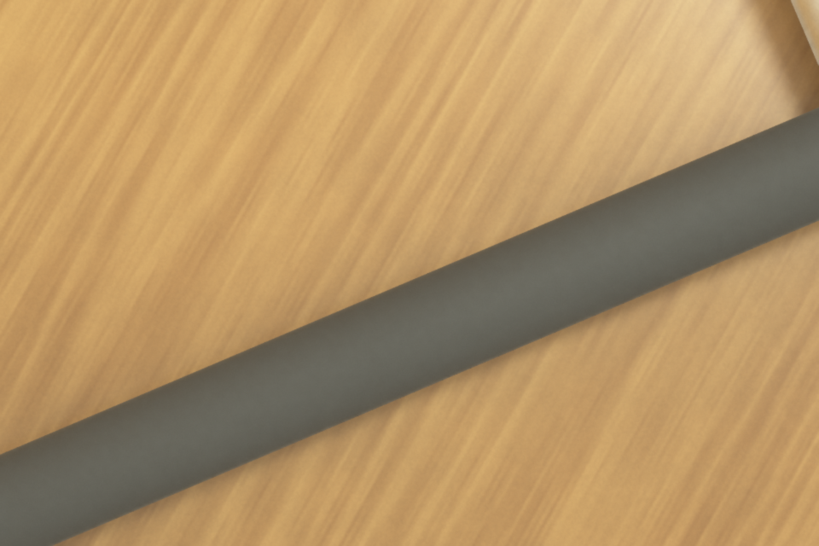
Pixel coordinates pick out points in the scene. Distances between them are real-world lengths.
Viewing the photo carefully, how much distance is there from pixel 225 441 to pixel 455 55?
11.1 cm

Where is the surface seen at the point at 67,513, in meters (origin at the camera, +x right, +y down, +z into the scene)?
(-0.080, 0.056, 0.490)

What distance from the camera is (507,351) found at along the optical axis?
0.50 metres

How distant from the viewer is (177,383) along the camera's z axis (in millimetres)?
497

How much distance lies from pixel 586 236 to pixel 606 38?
5.5 cm

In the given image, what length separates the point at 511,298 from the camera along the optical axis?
0.49 meters

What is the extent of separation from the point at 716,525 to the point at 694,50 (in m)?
0.12

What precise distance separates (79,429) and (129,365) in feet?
0.09

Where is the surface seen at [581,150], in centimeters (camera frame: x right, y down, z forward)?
(4.2, -3.0, 51.5)

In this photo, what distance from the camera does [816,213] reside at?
0.49 meters

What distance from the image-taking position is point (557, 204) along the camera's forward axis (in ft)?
1.69

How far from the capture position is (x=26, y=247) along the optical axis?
1.688 feet

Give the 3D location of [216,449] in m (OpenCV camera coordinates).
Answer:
(-0.045, 0.041, 0.490)

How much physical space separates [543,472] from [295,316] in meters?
0.07

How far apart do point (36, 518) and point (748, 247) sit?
0.590 feet

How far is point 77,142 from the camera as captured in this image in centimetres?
51.5

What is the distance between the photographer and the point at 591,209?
49.6cm

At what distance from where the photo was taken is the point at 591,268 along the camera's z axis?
0.49 metres
